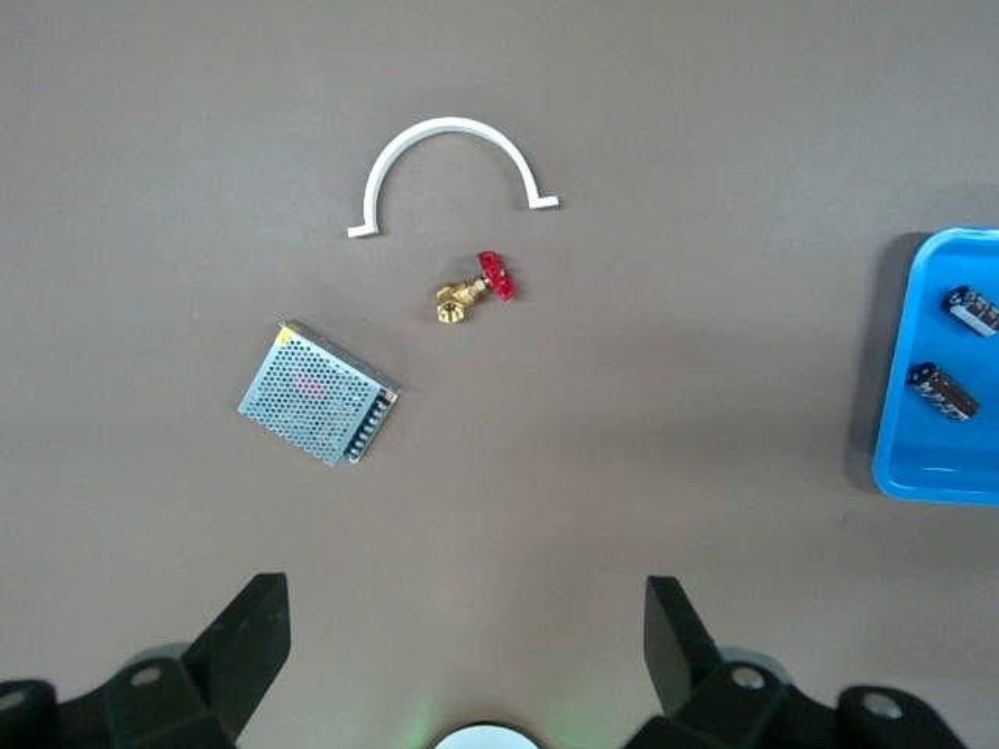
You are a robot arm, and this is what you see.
**Please find the distance between the red valve near [494, 272] and the gripper's fingertips. Tell me briefly.**
Measured from the fingertips, the red valve near [494, 272] is 420mm away.

